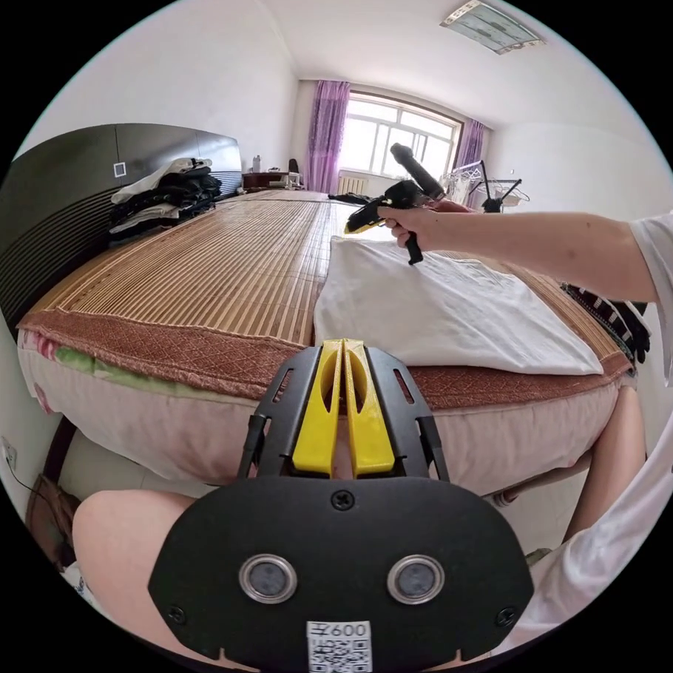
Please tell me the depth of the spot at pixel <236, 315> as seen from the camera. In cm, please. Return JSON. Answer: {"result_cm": 25.0}
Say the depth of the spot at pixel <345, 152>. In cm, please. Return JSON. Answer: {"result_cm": 336.5}
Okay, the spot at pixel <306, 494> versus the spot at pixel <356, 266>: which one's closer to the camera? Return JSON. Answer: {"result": "spot at pixel <306, 494>"}
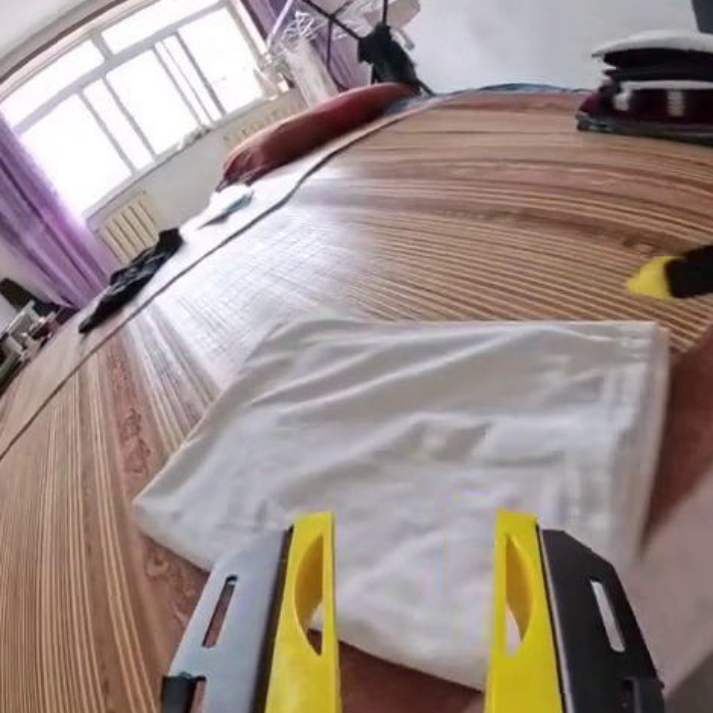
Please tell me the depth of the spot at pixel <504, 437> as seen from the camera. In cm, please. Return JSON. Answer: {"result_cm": 32.8}
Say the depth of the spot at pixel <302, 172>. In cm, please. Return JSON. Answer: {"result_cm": 133.9}
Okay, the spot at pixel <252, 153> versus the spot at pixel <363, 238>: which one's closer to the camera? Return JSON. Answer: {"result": "spot at pixel <363, 238>"}
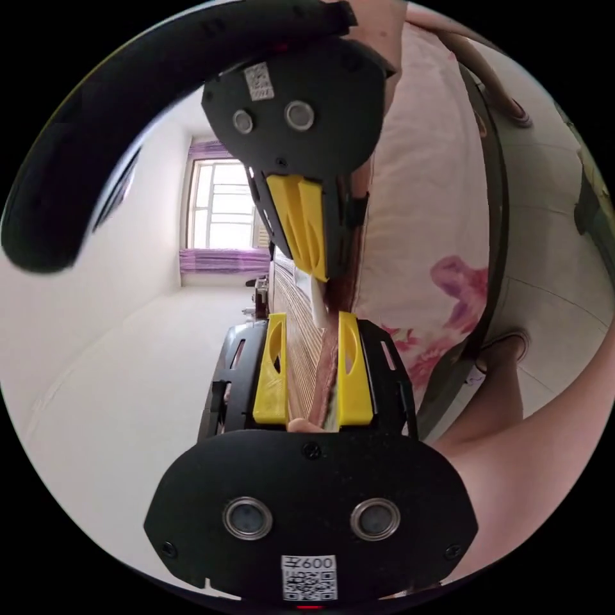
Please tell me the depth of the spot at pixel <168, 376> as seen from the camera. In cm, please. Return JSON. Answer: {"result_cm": 159.1}
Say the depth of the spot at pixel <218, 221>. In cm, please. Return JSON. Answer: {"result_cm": 407.2}
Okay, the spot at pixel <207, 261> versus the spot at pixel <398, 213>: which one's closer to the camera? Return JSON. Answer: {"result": "spot at pixel <398, 213>"}
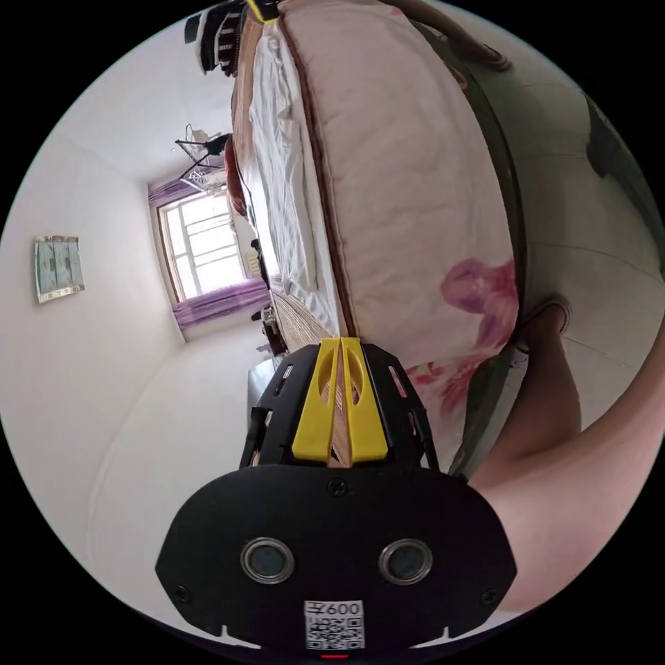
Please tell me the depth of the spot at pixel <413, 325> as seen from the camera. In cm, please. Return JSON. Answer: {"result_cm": 19.0}
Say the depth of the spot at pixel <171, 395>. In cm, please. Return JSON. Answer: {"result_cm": 229.7}
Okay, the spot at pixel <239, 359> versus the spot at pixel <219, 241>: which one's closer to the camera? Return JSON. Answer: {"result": "spot at pixel <239, 359>"}
